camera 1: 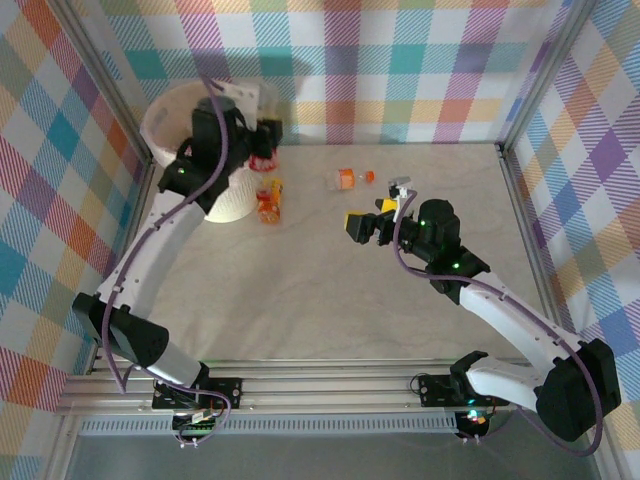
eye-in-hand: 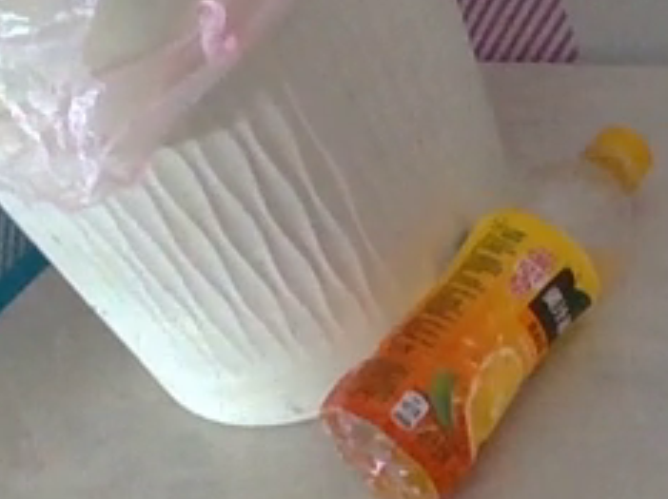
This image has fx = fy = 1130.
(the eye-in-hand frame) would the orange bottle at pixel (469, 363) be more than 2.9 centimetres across yes
